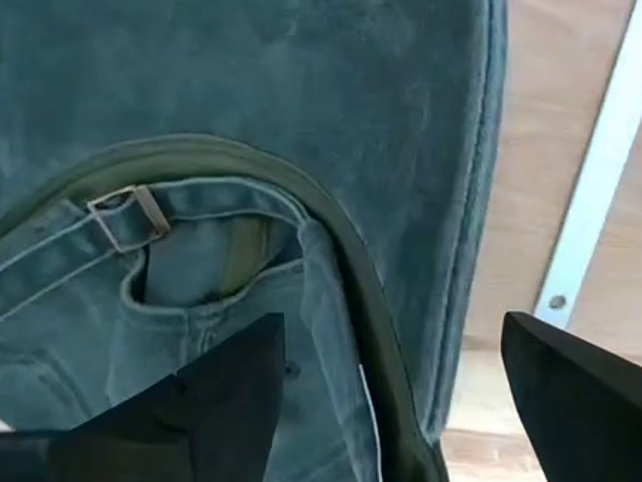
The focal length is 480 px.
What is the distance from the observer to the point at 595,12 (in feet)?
0.491

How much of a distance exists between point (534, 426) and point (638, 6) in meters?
0.140

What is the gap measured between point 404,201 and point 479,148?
0.098ft

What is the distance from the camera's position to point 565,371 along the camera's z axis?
0.078 metres

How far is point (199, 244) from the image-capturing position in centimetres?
15.9

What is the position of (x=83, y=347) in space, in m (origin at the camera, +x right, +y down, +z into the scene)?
(-0.083, 0.037, 0.172)

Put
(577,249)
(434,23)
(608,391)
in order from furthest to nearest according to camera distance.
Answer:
(577,249) > (434,23) > (608,391)

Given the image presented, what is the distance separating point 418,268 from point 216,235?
0.069 metres

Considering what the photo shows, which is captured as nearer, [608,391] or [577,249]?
[608,391]

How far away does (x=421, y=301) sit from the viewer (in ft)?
0.535

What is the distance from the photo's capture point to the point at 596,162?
0.166 m

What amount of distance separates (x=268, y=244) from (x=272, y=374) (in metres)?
0.070

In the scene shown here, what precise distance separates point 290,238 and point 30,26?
10.3 centimetres

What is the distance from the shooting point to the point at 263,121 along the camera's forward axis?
161mm

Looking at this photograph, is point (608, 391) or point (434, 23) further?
point (434, 23)

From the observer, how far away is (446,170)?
0.521 feet

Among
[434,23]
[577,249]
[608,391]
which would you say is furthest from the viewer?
[577,249]

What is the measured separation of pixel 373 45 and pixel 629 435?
0.129m

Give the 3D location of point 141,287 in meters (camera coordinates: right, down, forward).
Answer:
(-0.060, 0.016, 0.166)

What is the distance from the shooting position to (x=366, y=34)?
15.2 cm

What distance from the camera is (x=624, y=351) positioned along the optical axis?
193 mm

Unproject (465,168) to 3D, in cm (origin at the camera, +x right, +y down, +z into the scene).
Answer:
(4.8, -2.4, 15.7)

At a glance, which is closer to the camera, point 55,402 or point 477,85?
point 477,85
